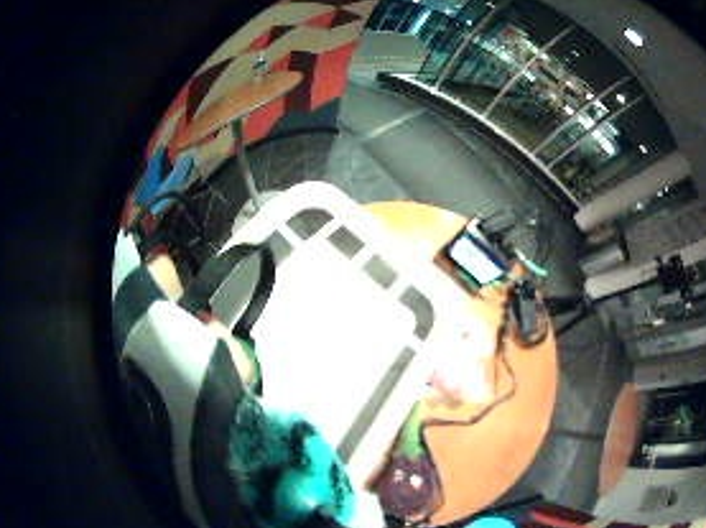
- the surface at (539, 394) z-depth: 26cm
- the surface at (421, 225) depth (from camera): 46cm
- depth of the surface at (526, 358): 30cm
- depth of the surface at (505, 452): 20cm
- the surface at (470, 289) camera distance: 38cm
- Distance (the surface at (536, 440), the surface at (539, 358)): 23cm
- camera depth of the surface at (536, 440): 20cm
